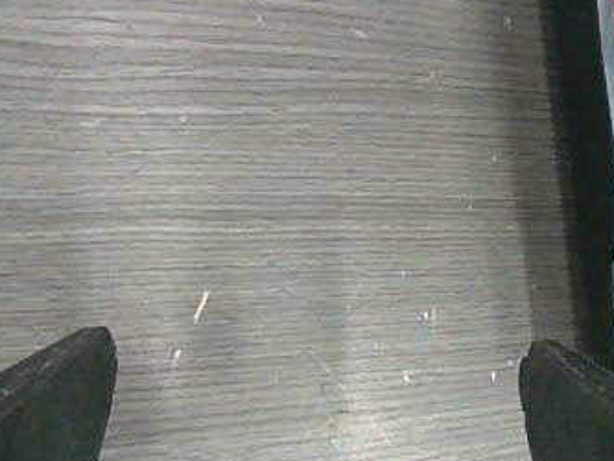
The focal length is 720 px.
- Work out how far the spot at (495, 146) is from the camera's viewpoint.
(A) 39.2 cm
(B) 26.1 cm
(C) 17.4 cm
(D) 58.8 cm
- (B)
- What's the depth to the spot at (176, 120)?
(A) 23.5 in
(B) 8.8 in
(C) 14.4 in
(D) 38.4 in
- (B)
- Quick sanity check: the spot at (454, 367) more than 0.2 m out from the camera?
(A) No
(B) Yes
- (B)
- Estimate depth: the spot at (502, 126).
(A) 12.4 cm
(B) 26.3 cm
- (B)
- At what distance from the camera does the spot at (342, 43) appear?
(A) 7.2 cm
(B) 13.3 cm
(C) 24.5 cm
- (C)
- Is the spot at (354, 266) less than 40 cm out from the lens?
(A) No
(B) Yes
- (B)
